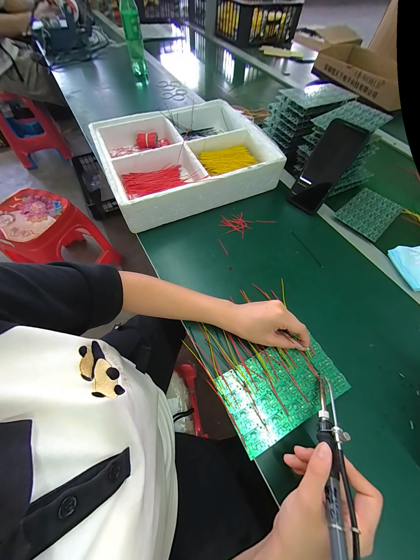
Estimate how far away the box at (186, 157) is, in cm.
50.8
